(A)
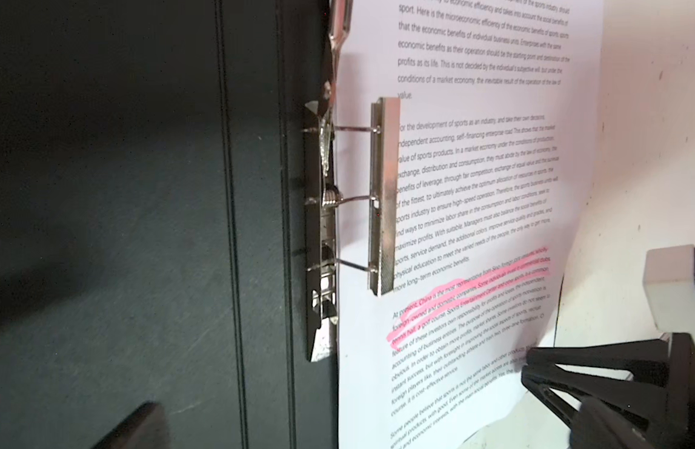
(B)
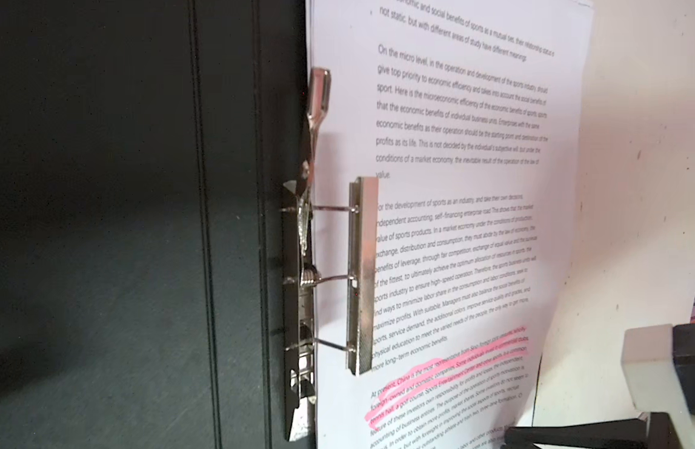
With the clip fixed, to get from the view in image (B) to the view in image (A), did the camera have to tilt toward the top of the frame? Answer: no
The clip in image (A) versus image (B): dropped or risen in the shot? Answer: risen
